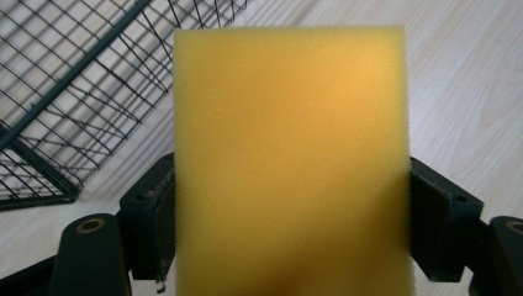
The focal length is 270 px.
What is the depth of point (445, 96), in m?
0.188
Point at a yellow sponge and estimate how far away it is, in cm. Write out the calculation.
Position in the image: (290, 160)
Edges: (175, 163), (408, 160)
Size in the image = sqrt((408 - 175)**2 + (163 - 160)**2) = 233 px
Real size ~ 6.8 cm
Depth = focal length * real size / size in the image = 270 * 6.8 / 233 = 7.9 cm
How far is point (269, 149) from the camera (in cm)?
7.6
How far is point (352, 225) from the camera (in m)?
0.076
